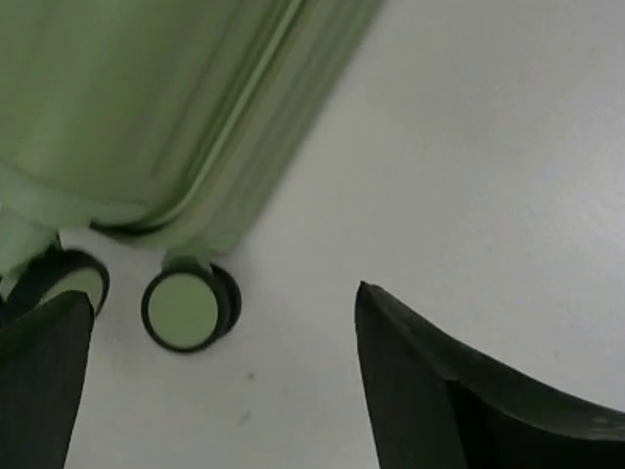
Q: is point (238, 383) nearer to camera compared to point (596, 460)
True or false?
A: False.
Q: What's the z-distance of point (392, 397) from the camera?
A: 0.114 m.
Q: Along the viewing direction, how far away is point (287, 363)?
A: 0.403 m.
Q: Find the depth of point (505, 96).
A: 0.380 m.
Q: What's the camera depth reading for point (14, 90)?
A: 0.213 m.
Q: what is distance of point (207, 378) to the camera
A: 0.417 m.
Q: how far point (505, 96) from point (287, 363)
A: 0.212 m.
